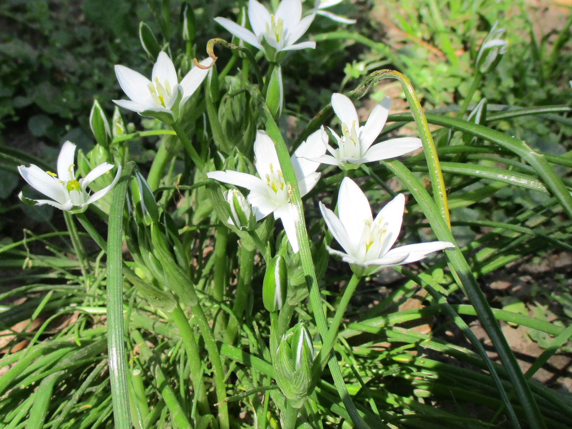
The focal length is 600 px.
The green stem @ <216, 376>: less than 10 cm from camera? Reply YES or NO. NO
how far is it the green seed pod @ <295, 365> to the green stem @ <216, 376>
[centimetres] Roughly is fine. ~5 cm
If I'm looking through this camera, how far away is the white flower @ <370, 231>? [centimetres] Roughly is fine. ~16 cm
